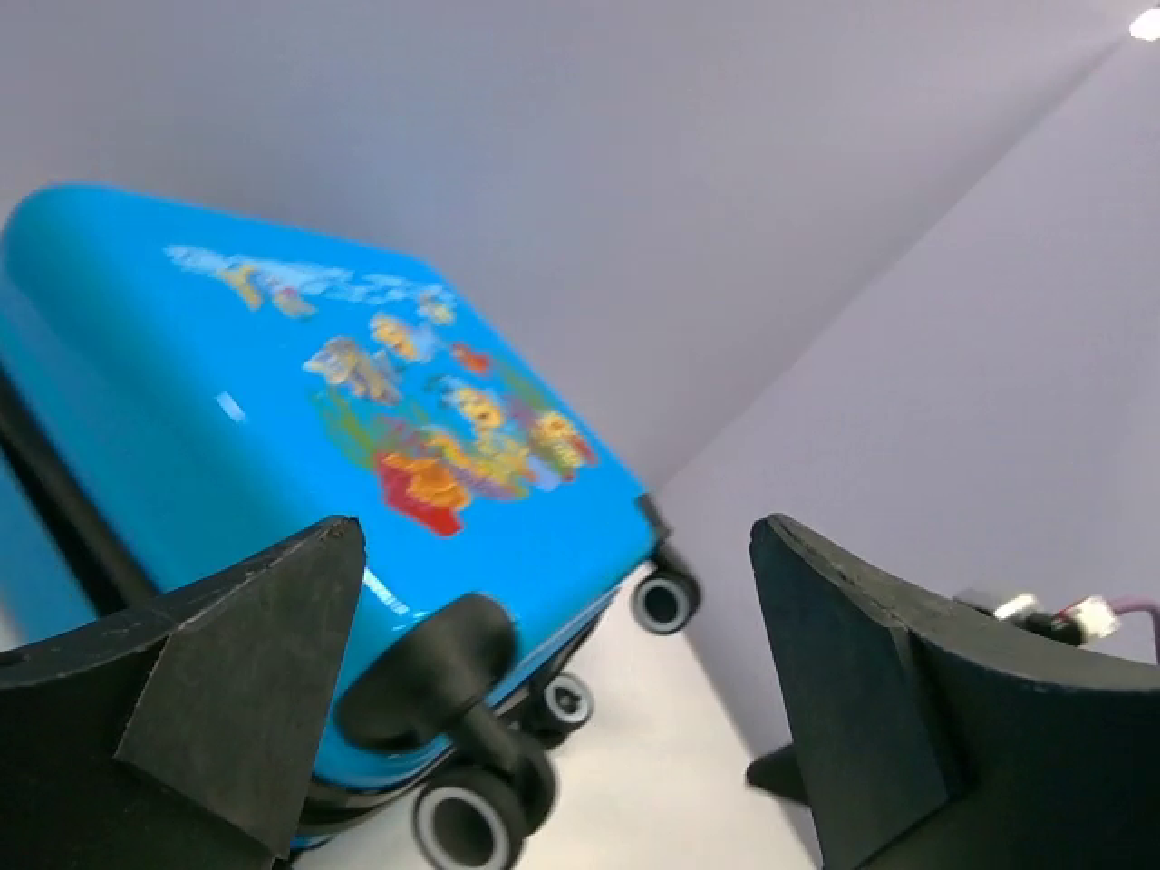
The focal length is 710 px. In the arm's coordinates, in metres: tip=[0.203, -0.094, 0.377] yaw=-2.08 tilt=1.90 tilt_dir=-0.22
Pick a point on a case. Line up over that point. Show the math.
Case: at (274, 417)
Going straight down, the gripper lands: below the image
Gap right in the image ≈ -0.077 m
Gap up in the image ≈ 0.197 m
Image right, in the arm's axes = (cos(yaw), sin(yaw)) = (cos(-2.08), sin(-2.08)) = (-0.487, -0.873)
Image up, in the arm's axes = (-sin(yaw), cos(yaw)) = (0.873, -0.487)
Move = gap right × image right + gap up × image up = -0.077 × (-0.487, -0.873) + 0.197 × (0.873, -0.487) = (0.209, -0.029) m
Goal = tip + move = (0.203, -0.094) + (0.209, -0.029) = (0.412, -0.123) m
Distance to move = √(0.209² + (-0.029)²) = 0.211 m
Lined up to begin with (within 0.02 m)? 0.211 ≥ 0.02, so no
